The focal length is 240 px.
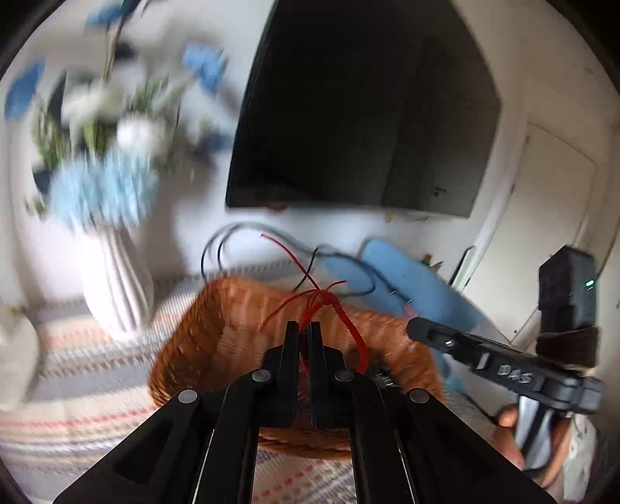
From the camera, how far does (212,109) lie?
0.803 feet

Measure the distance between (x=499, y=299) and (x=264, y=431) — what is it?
2526mm

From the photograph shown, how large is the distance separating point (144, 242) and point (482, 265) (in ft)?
8.345

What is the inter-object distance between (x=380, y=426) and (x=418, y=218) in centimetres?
81.3

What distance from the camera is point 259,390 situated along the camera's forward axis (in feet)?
0.230

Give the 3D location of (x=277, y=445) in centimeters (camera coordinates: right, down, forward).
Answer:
(-2.1, 13.8, 14.4)

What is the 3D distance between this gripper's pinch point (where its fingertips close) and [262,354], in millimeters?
172

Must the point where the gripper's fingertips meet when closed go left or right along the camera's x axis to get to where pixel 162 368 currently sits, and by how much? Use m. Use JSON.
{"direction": "left", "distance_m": 0.126}

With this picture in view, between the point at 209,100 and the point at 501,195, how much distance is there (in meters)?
2.359

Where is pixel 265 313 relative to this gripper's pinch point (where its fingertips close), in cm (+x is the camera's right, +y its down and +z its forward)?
(-5.2, 2.8, 17.5)

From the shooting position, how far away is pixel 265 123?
21.0 cm

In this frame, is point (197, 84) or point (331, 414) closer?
point (331, 414)

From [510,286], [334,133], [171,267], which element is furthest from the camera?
[510,286]

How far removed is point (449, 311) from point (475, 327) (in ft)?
0.406

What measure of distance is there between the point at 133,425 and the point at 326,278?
40.6 cm

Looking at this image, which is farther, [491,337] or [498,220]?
[498,220]

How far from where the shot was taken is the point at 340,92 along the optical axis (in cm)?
22.8

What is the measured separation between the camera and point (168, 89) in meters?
0.181

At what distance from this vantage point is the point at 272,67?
174mm

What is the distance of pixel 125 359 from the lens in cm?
21.3

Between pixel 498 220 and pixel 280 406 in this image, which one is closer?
pixel 280 406

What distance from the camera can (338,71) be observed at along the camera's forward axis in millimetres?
208

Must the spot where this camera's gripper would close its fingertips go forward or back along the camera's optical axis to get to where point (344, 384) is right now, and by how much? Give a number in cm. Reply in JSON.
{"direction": "back", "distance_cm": 5.5}

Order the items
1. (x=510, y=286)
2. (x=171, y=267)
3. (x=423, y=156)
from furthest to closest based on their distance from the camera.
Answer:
1. (x=510, y=286)
2. (x=423, y=156)
3. (x=171, y=267)

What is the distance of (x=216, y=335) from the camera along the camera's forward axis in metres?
0.269

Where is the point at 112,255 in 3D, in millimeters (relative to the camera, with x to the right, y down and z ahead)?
(-193, -9, 183)

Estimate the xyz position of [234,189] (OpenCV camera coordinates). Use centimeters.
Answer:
(-7.4, -7.9, 23.5)
